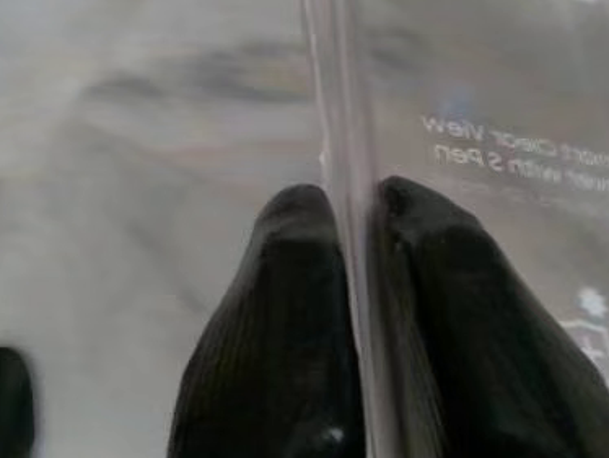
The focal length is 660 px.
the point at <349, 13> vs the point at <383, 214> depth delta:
1 in
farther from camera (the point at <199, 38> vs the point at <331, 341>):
The point at <199, 38>
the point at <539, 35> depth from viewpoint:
6 in
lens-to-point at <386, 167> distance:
4 in
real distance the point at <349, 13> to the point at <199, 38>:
27 in
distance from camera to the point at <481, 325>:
3 in
